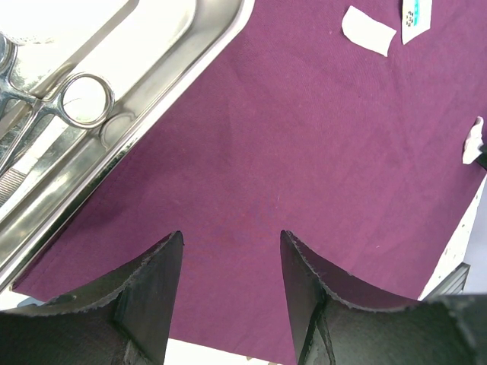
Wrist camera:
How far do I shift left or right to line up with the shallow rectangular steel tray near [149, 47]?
Looks like 1.8 inches to the left.
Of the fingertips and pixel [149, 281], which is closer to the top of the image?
The fingertips are nearer the top of the image than pixel [149, 281].
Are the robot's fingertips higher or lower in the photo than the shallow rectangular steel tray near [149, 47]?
The robot's fingertips are lower in the photo.
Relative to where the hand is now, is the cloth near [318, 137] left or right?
Right!
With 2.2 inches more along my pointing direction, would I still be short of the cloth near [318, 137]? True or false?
true
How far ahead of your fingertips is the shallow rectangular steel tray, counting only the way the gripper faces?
3.2 inches or so.
